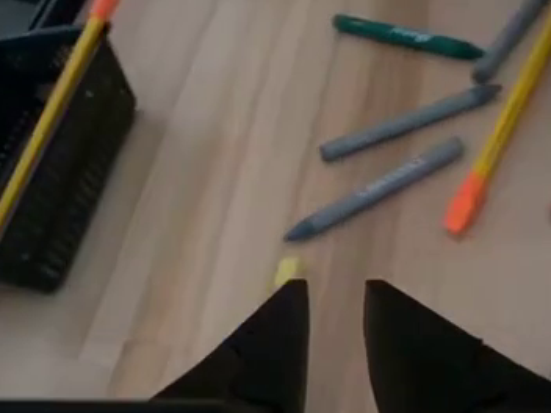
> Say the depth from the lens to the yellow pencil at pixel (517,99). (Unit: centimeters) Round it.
The distance from the camera to the yellow pencil at pixel (517,99) is 22 cm.
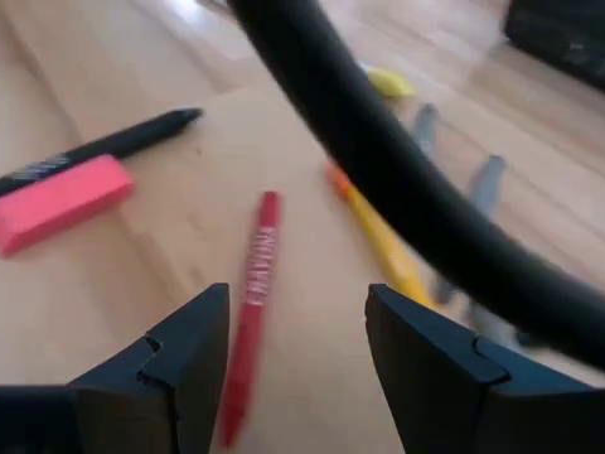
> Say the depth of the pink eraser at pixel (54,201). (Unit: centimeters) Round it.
The distance from the camera to the pink eraser at pixel (54,201) is 13 cm.
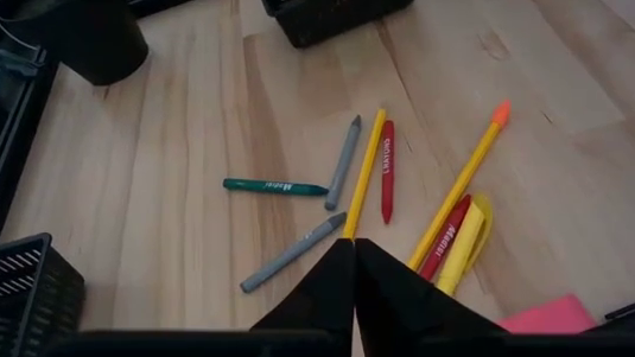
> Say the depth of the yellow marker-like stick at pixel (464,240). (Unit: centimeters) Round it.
The distance from the camera to the yellow marker-like stick at pixel (464,240) is 23 cm.
